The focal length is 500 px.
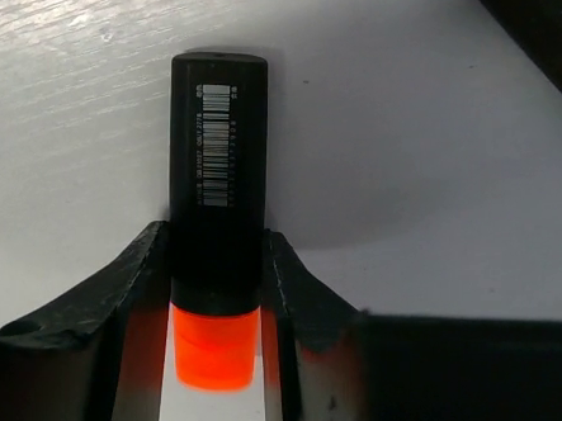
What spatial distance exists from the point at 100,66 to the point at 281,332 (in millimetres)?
89

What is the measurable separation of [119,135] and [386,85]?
74mm

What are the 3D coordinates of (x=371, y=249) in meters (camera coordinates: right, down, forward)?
(0.027, 0.012, 0.155)

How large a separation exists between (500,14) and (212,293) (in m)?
0.101

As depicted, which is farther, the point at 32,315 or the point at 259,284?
the point at 259,284

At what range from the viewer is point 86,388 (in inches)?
2.52

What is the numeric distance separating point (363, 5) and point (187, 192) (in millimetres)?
64

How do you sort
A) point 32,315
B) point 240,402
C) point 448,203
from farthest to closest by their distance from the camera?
point 240,402 > point 448,203 > point 32,315

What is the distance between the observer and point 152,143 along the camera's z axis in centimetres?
13.8

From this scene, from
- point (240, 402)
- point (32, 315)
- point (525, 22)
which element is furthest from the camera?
point (240, 402)

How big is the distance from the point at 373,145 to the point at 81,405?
0.101 meters

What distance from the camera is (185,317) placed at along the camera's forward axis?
0.483 ft

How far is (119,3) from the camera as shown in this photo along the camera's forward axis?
0.391 feet

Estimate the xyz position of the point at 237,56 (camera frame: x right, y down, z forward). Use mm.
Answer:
(-11, -38, 121)

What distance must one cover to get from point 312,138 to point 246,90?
0.085ft

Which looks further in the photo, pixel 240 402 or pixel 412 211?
pixel 240 402

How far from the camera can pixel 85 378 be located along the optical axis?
63 millimetres

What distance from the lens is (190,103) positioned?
12.0 centimetres

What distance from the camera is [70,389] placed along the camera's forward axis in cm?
5.8

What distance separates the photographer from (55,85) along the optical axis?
129 mm

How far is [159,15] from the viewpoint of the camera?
0.121 meters

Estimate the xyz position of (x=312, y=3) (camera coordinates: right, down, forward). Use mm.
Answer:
(8, -51, 120)

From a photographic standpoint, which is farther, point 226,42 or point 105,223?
point 105,223
